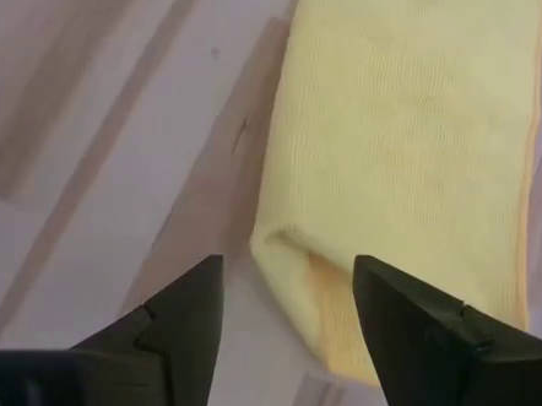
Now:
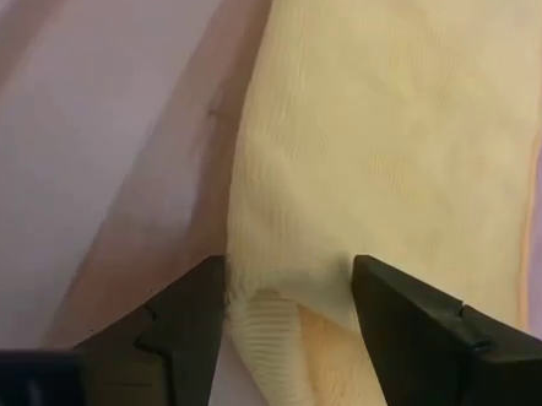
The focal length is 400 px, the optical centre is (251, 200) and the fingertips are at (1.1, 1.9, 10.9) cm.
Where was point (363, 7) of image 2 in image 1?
[352, 48]
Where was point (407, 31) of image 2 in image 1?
[391, 59]
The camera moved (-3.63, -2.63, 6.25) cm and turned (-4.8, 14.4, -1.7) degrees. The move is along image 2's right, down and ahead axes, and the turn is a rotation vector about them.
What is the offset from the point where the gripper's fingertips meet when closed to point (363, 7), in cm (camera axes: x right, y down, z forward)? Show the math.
Same point in image 1: (352, 48)
Lens distortion: small
Corrected for the turn = (352, 48) rotated by (4.8, -14.4, 1.7) degrees = (256, 16)
Parallax in x = 256 - 363 = -107 px
Pixels from centre = 256 - 251 = 5 px
Depth = (focal length · move right - pixels from centre · move ahead) / parallax = (400 · (-3.63) - 5 · 6.25) / (-107) = (-1452 - 31.25) / (-107) = -1483.25 / (-107) = 13.9 cm
Right of the camera = (x - centre x) · depth / focal length = (363 - 251) · 13.9 / 400 = 3.9 cm
Down from the camera = (y - centre y) · depth / focal length = (7 - 200) · 13.9 / 400 = -6.7 cm
Offset = (right, down, depth) - fingertips = (3.9, -6.7, 13.9) - (1.1, 1.9, 10.9) = (2.8, -8.6, 3.0) cm
Is that point where the fingertips would close? no
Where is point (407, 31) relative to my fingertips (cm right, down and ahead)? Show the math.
Same point in image 1: (391, 59)
Lens distortion: small
Corrected for the turn = (391, 59) rotated by (4.8, -14.4, 1.7) degrees = (292, 32)
Parallax in x = 292 - 407 = -115 px
Pixels from centre = 292 - 251 = 41 px
Depth = (focal length · move right - pixels from centre · move ahead) / parallax = (400 · (-3.63) - 41 · 6.25) / (-115) = (-1452 - 256.25) / (-115) = -1708.25 / (-115) = 14.9 cm
Right of the camera = (x - centre x) · depth / focal length = (407 - 251) · 14.9 / 400 = 5.8 cm
Down from the camera = (y - centre y) · depth / focal length = (31 - 200) · 14.9 / 400 = -6.3 cm
Offset = (right, down, depth) - fingertips = (5.8, -6.3, 14.9) - (1.1, 1.9, 10.9) = (4.7, -8.2, 4.0) cm
Is that point where the fingertips would close? no
